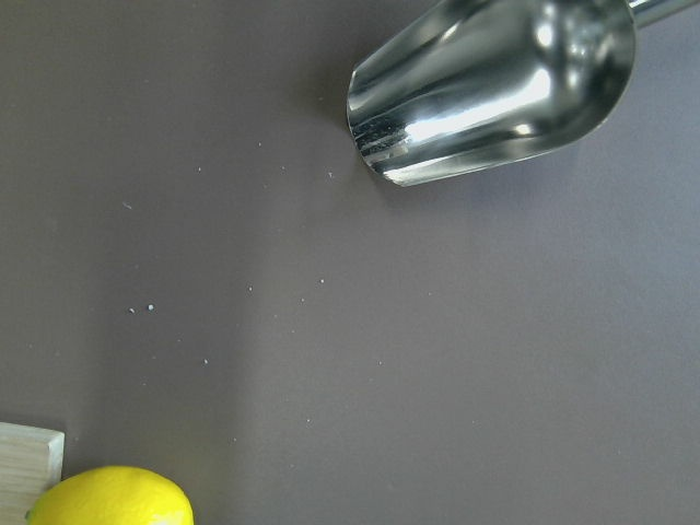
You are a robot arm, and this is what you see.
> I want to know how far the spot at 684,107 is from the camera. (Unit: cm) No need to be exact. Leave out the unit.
30
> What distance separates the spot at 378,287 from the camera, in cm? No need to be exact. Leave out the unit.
31
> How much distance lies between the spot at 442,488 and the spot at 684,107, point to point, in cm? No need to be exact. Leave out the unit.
28
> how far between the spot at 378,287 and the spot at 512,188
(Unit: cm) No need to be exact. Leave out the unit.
10
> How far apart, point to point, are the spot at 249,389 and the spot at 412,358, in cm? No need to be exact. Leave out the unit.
10
